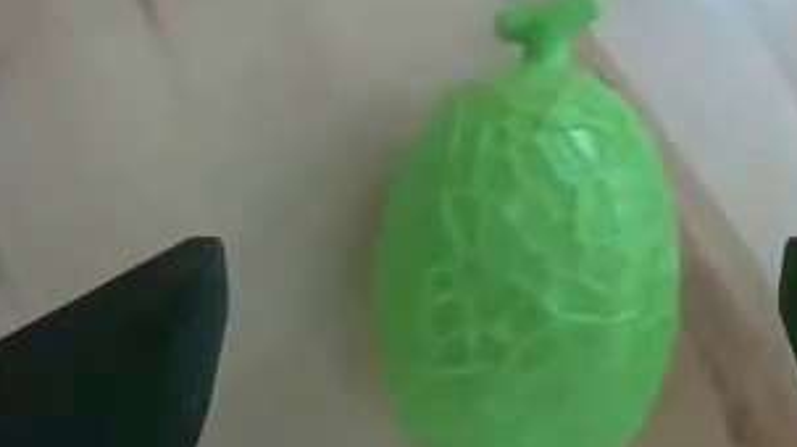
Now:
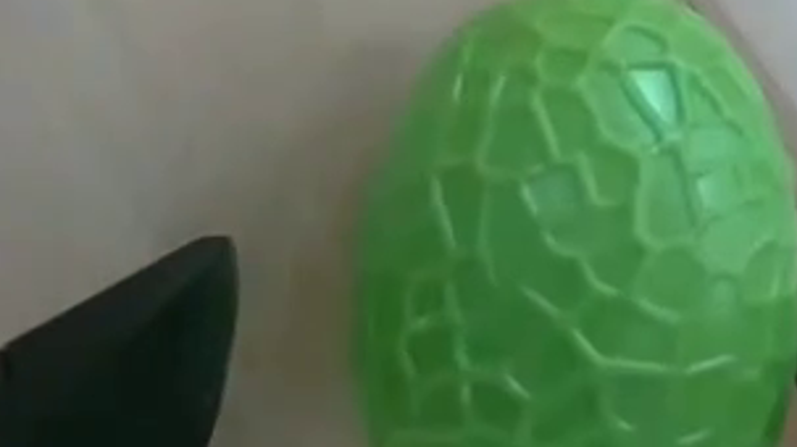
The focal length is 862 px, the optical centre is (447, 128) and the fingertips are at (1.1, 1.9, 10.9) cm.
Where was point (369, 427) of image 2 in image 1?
[393, 369]
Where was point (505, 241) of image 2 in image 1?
[495, 243]
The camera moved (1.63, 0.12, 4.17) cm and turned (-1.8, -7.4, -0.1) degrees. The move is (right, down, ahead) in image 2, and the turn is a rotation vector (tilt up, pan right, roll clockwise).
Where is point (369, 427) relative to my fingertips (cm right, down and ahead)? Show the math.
Same point in image 1: (393, 369)
Lens distortion: small
With the camera's turn undone = (393, 369) rotated by (1.8, 7.4, 0.1) degrees = (504, 340)
Shift in x = 504 - 369 = 135 px
Pixels from centre = 504 - 447 = 57 px
Depth = (focal length · move right - pixels from centre · move ahead) / shift = (862 · 1.63 - 57 · 4.17) / 135 = (1405.06 - 237.69) / 135 = 1167.37 / 135 = 8.6 cm
Right of the camera = (x - centre x) · depth / focal length = (369 - 447) · 8.6 / 862 = -0.8 cm
Down from the camera = (y - centre y) · depth / focal length = (427 - 128) · 8.6 / 862 = 3.0 cm
From the fingertips = (right, down, depth) - fingertips = (-0.8, 3.0, 8.6) - (1.1, 1.9, 10.9) = (-1.9, 1.1, -2.3) cm
Between the fingers? maybe
